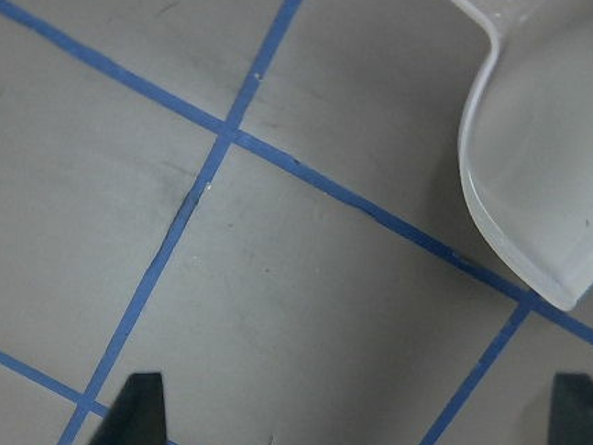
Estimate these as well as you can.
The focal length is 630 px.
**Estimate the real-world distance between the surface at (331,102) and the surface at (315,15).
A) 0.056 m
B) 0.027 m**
A)

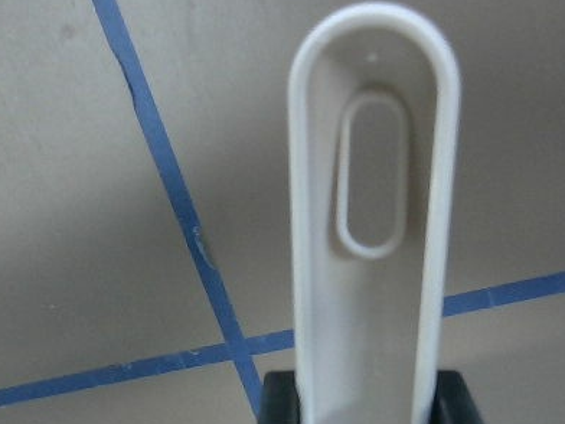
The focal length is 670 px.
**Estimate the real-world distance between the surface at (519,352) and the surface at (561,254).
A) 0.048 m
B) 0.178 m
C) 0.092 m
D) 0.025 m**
A)

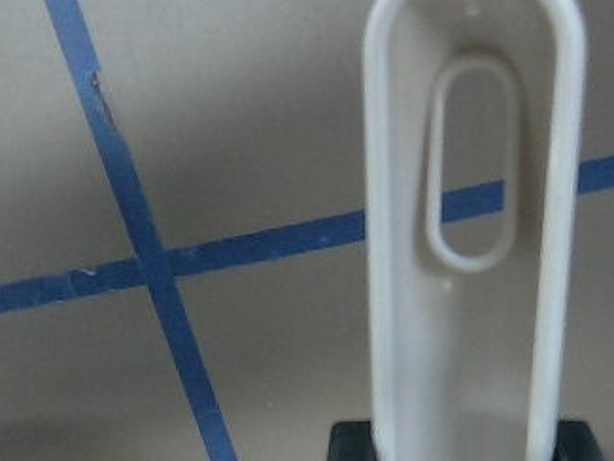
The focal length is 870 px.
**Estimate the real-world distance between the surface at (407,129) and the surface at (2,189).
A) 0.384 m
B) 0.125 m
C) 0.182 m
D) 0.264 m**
C)

